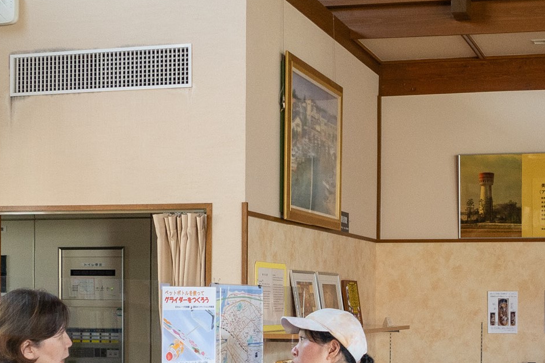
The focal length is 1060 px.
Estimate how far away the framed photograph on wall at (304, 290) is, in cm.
603.9
